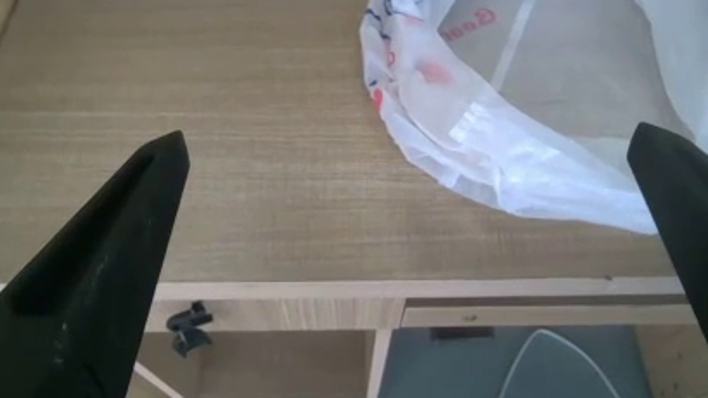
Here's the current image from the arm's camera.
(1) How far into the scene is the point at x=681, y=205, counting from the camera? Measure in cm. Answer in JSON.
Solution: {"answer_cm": 10.7}
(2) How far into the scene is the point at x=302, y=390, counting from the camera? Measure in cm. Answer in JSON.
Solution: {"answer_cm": 84.5}
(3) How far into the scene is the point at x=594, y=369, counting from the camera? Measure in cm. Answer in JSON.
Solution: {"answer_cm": 100.4}
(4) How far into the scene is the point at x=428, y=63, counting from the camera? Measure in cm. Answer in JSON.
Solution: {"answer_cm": 35.8}
